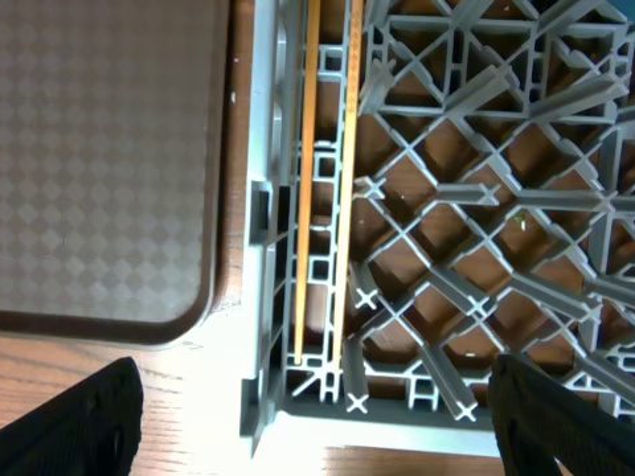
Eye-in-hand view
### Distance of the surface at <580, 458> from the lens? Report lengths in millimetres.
67 millimetres

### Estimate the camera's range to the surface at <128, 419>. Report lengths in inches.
3.5 inches

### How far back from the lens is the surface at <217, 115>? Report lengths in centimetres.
28.5 centimetres

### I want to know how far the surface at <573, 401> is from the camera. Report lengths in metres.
0.072 metres

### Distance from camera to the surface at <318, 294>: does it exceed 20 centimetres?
Yes

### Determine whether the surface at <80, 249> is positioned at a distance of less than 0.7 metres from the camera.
Yes

